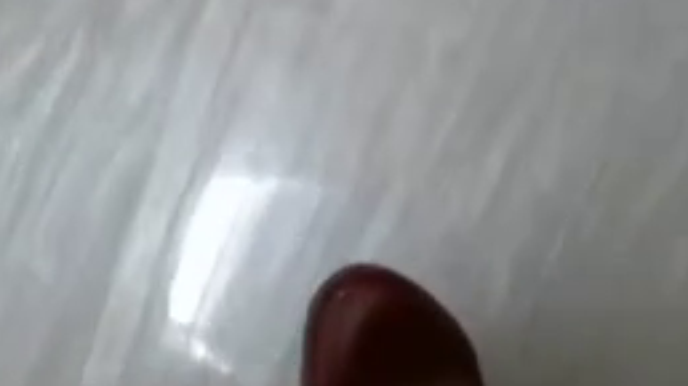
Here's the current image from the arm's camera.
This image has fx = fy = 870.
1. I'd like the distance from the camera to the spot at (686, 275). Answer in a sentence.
The camera sees the spot at (686, 275) at a depth of 13.3 cm.
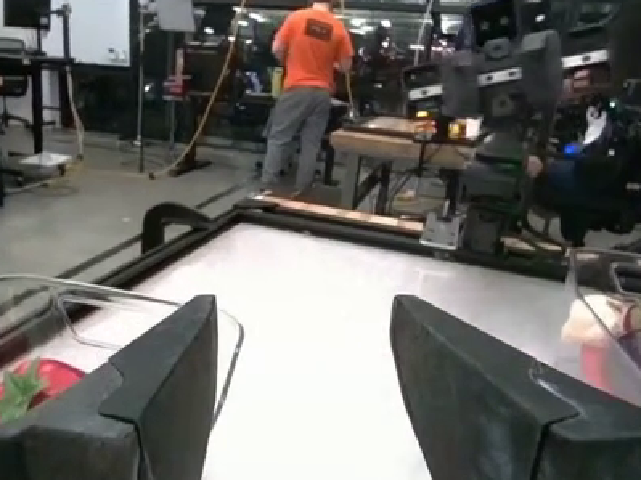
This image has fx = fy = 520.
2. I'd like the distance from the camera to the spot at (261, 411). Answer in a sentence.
The camera sees the spot at (261, 411) at a depth of 38.7 cm.
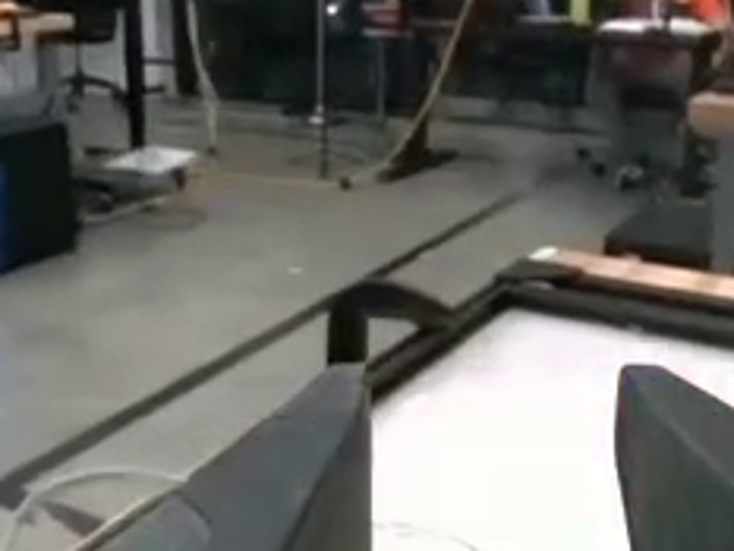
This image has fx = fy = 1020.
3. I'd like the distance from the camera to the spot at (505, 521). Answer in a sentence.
The camera sees the spot at (505, 521) at a depth of 54.9 cm.
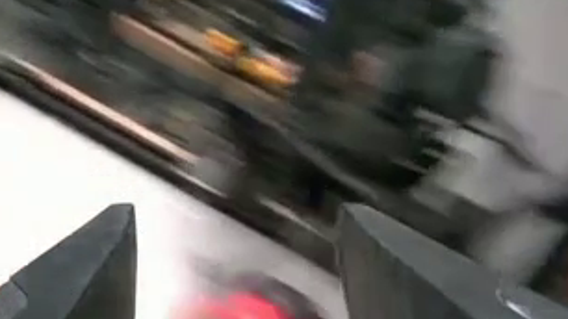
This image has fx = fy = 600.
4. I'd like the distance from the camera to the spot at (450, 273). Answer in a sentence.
The camera sees the spot at (450, 273) at a depth of 8.2 cm.
